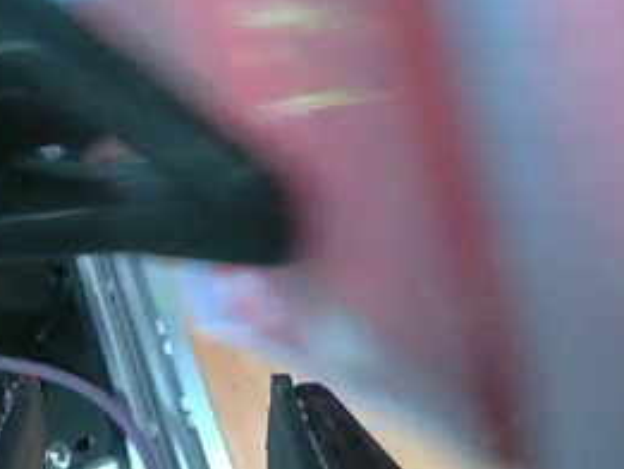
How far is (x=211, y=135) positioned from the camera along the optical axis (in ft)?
0.345

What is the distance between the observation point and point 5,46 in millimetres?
108

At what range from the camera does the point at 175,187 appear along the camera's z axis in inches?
4.41

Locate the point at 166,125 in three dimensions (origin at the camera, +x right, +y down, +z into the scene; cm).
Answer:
(-1.7, -1.2, 10.6)

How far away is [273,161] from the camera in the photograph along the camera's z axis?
106 mm

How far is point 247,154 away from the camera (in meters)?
0.105

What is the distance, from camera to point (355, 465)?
7.8 centimetres

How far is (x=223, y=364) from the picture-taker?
0.476 metres

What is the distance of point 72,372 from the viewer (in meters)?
0.493

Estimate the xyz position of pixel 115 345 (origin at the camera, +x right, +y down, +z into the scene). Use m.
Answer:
(-0.104, 0.059, 0.502)

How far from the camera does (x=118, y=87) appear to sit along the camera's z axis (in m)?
0.107
